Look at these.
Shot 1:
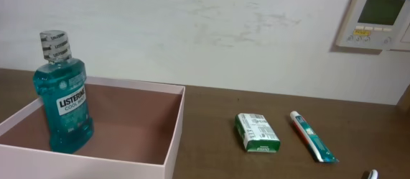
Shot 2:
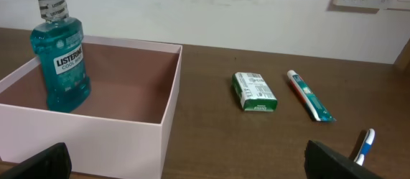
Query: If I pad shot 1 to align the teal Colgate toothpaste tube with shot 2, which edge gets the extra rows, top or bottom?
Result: Bottom.
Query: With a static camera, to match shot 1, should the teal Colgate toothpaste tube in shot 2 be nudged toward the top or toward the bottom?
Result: Toward the bottom.
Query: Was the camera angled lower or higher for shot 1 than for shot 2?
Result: Higher.
